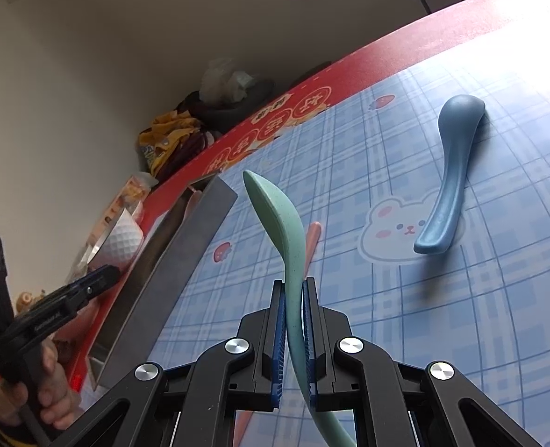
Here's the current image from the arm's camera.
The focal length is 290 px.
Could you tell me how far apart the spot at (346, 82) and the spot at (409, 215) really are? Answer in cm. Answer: 28.3 centimeters.
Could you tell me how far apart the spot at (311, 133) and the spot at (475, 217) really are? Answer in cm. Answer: 23.4 centimeters.
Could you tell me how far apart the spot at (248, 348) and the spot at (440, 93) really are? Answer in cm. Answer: 25.0 centimeters.
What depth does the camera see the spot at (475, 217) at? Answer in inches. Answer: 4.9 inches.
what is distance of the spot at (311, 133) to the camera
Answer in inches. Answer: 12.8 inches.
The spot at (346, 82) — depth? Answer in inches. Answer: 14.3 inches.
